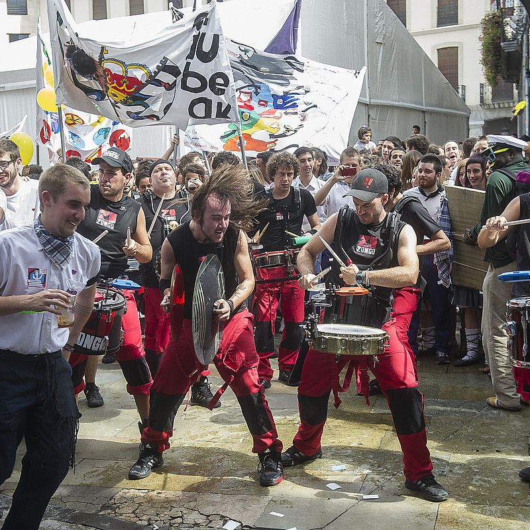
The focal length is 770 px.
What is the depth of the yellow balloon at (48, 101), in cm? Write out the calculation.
Opposite edges: (48, 87), (48, 111)
Actual size ≈ 32.0 cm
Size in the image = 111 - 87 = 24 px
Distance = focal length × actual size / size in the image = 770 × 32.0 / 24 = 1026.7 cm
